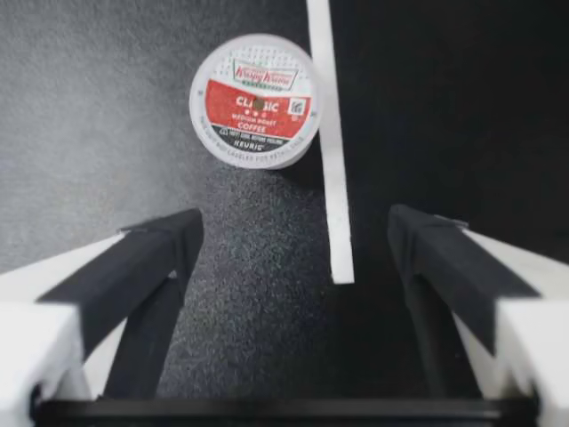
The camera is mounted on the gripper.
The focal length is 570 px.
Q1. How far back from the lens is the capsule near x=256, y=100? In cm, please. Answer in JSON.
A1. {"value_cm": 21.1}

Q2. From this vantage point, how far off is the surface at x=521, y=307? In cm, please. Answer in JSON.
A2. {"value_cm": 6.7}

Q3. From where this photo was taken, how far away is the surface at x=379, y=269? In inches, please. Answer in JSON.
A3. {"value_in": 9.1}

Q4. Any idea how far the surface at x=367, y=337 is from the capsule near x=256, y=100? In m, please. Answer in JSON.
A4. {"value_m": 0.104}

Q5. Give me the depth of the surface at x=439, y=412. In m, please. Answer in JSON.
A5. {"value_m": 0.060}

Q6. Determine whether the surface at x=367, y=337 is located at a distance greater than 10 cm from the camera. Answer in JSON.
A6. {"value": true}

